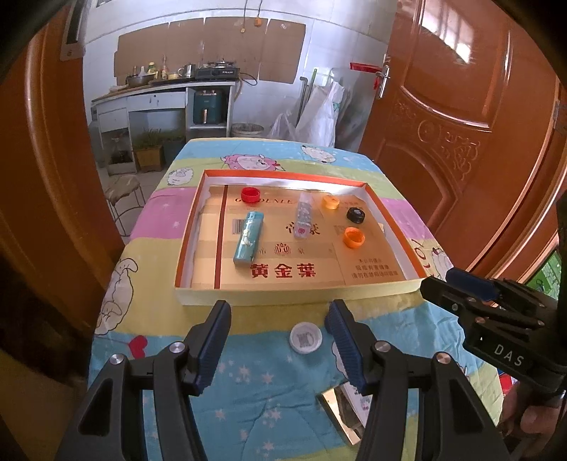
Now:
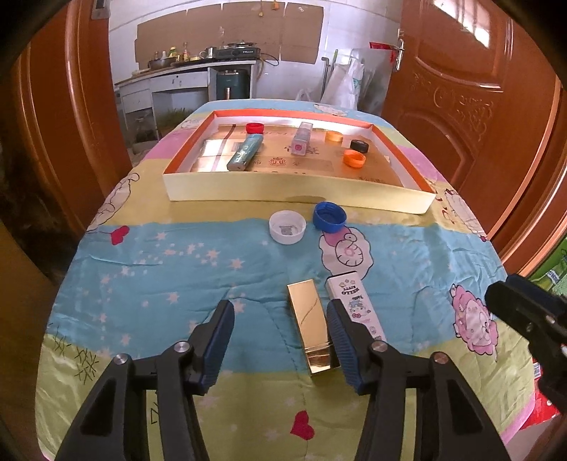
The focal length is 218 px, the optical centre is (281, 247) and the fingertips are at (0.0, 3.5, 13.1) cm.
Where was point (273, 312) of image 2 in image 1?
[304, 413]
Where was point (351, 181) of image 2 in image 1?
[358, 287]
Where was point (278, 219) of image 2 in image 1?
[295, 330]
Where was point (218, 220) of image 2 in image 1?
[240, 332]
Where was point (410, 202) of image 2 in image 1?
[405, 288]
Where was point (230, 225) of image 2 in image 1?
[253, 338]
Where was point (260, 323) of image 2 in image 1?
[296, 423]
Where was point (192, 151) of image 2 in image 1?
[191, 235]
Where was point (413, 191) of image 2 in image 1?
[408, 281]
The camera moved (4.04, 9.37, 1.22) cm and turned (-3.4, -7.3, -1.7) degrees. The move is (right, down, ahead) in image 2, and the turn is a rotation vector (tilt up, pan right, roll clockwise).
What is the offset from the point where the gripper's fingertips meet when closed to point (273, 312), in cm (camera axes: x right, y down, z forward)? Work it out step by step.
In image 1: (304, 413)
Lens distortion: too large to triangulate
Estimated depth ≈ 14.2 cm
Right of the camera = (x − centre x) × depth / focal length = (273 − 281) × 14.2 / 218 = -0.5 cm
Down from the camera = (y − centre y) × depth / focal length = (312 − 247) × 14.2 / 218 = 4.2 cm
From the fingertips = (right, down, depth) − fingertips = (-0.5, 4.2, 14.2) − (0.0, 3.5, 13.1) = (-0.5, 0.7, 1.1) cm
If I closed now, would that point be between the fingertips? maybe
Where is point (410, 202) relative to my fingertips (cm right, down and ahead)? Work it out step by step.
In image 1: (405, 288)
Lens distortion: too large to triangulate
Estimated depth ≈ 21.0 cm
Right of the camera ≈ 14.5 cm
Down from the camera ≈ -5.1 cm
From the fingertips = (right, down, depth) − fingertips = (14.5, -5.1, 21.0) − (0.0, 3.5, 13.1) = (14.5, -8.6, 7.9) cm
If I closed now, would that point be between the fingertips? no
